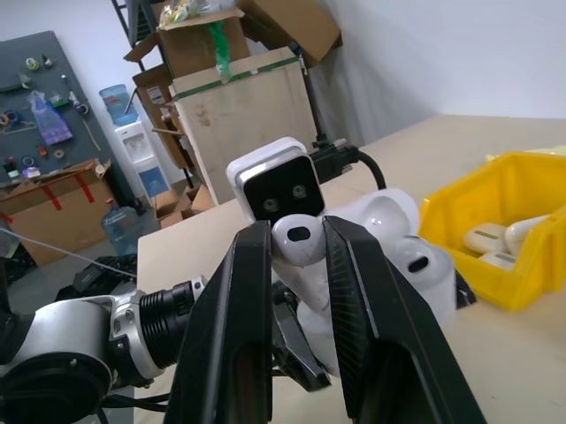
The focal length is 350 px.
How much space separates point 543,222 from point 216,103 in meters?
1.10

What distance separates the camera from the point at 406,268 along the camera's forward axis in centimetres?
11.3

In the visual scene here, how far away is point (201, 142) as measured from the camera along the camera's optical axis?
4.058 ft

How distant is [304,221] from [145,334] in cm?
19.0

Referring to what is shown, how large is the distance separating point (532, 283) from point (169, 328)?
0.959ft

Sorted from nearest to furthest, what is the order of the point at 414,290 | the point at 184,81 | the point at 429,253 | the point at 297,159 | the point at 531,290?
1. the point at 414,290
2. the point at 429,253
3. the point at 297,159
4. the point at 531,290
5. the point at 184,81

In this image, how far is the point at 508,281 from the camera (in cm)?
29.1

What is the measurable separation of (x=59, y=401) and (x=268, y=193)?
18.3 cm

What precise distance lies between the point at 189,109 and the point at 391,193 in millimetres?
1171

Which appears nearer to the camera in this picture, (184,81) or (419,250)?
(419,250)

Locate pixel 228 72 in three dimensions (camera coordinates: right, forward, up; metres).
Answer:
(-0.174, 1.207, 0.482)

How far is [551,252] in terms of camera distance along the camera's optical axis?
0.29 meters

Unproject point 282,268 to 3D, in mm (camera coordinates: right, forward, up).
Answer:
(1, 106, -17)

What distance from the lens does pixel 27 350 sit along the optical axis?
211 mm

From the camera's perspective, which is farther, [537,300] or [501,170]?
[501,170]

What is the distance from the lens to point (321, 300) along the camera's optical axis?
11.7 centimetres

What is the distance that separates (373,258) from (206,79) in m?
1.24

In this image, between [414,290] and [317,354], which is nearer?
[414,290]

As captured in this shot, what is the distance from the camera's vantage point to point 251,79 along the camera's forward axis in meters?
1.24

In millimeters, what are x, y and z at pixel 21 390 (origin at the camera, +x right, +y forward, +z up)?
(-152, 205, -106)

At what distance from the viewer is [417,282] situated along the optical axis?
112mm

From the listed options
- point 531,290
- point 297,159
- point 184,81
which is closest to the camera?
point 297,159

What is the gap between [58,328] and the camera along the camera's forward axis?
0.23 metres
